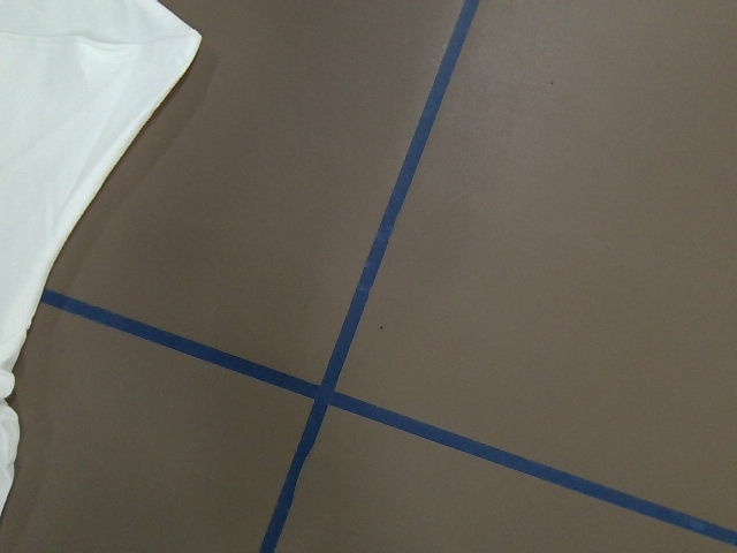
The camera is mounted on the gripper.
How far from the camera would you say the spot at pixel [321, 164] is? 0.37 metres
How far from the camera would you say the spot at pixel [583, 184] is? 0.38 metres
How far from the camera would you say the spot at pixel [197, 217] is? 0.37 metres
How far from the camera would you say the spot at pixel [213, 461] is? 0.36 metres
How far from the camera would you say the spot at pixel [160, 258] is? 0.36 metres
How far from the camera would you say the spot at pixel [442, 522] is? 0.37 metres
Where along the depth axis is the spot at pixel [712, 384], counting from the camera? 0.38 metres
